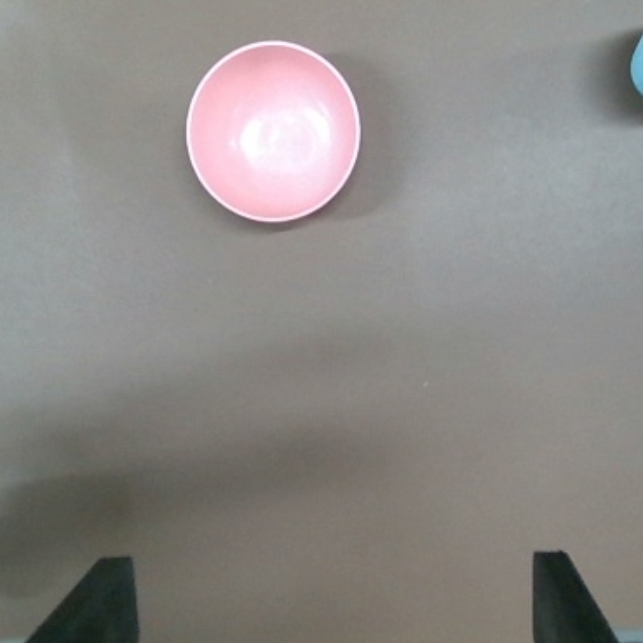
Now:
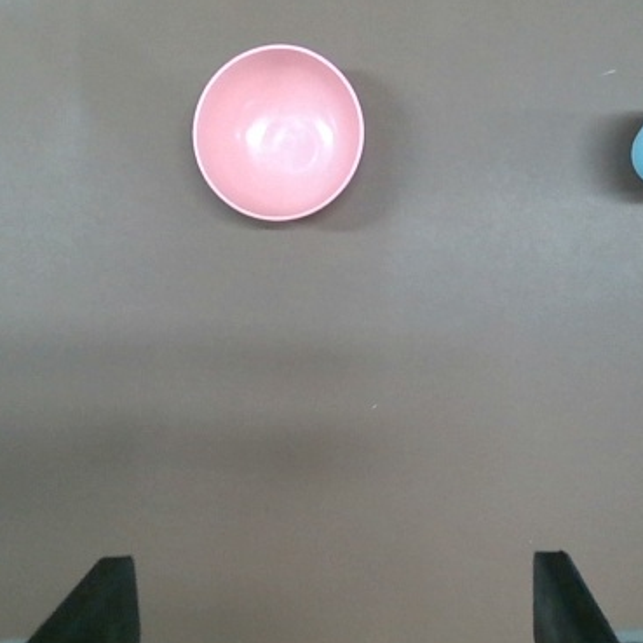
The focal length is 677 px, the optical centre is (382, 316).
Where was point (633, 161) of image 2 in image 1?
[635, 81]
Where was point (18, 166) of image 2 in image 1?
[23, 222]
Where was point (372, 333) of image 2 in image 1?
[407, 312]
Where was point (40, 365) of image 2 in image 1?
[88, 412]
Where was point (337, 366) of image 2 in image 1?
[379, 352]
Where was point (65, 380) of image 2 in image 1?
[115, 423]
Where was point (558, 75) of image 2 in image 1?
[541, 12]
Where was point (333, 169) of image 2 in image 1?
[335, 157]
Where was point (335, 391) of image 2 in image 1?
[383, 377]
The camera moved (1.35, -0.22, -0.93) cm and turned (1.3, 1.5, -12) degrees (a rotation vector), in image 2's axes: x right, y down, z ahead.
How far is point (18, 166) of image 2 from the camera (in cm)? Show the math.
Same point in image 1: (23, 222)
Lens distortion: small
Corrected for the turn = (23, 222) rotated by (-1.3, -1.5, 12) degrees = (28, 161)
Disparity in x = 28 - 18 = 10 px
Pixels from centre = 28 - 382 = -354 px
Depth = (focal length * move right - pixels from centre * move ahead) / disparity = (677 * 1.35 - (-354) * (-0.93)) / 10 = (913.95 - 329.22) / 10 = 584.73 / 10 = 58.5 cm
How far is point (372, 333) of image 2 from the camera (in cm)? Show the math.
Same point in image 1: (407, 312)
Lens distortion: small
Corrected for the turn = (407, 312) rotated by (-1.3, -1.5, 12) degrees = (388, 331)
Disparity in x = 388 - 372 = 16 px
Pixels from centre = 388 - 382 = 6 px
Depth = (focal length * move right - pixels from centre * move ahead) / disparity = (677 * 1.35 - 6 * (-0.93)) / 16 = (913.95 - (-5.58)) / 16 = 919.53 / 16 = 57.5 cm
